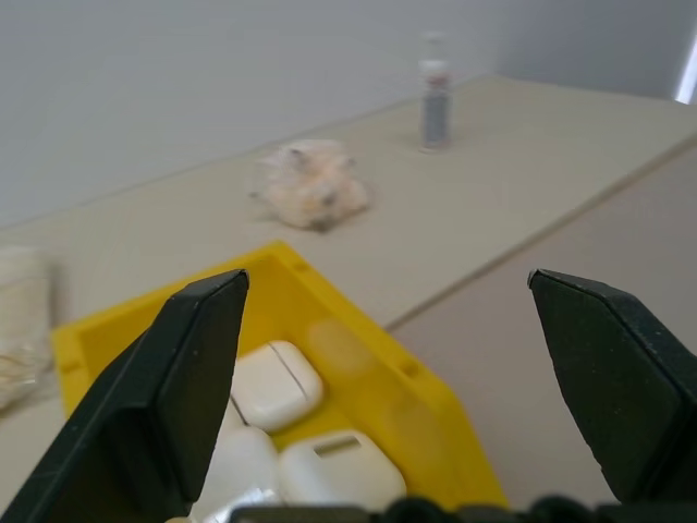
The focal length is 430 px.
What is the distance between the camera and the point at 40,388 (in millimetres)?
253

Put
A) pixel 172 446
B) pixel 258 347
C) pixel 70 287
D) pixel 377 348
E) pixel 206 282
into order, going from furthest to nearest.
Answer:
pixel 70 287 > pixel 258 347 > pixel 377 348 > pixel 206 282 > pixel 172 446

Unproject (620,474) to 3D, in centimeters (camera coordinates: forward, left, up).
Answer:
(7.0, -4.5, -3.5)

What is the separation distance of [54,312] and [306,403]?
0.735 feet

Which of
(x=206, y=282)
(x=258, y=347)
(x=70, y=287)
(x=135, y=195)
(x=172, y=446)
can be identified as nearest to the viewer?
(x=172, y=446)

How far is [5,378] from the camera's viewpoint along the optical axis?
0.240 meters

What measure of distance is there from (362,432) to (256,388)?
0.189 feet

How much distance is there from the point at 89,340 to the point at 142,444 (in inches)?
6.26

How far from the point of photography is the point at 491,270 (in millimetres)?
321

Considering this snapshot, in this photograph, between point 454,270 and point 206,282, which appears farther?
point 454,270

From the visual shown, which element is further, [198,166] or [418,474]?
[198,166]

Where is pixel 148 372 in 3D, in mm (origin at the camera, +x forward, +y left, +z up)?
(62, 29, -16)

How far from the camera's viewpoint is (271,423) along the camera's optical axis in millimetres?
209

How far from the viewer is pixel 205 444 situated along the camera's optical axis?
7.4 centimetres

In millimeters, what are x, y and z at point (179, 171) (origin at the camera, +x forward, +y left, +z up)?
(521, 207, 110)

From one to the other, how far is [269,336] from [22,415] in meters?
0.146

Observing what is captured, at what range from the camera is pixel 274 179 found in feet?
1.240

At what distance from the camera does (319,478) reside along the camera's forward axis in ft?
0.569

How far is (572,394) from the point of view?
0.085 metres

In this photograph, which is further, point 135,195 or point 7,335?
point 135,195

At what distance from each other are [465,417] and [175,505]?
10.1cm

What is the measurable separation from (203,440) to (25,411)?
23.9 cm

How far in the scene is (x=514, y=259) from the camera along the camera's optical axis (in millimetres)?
329
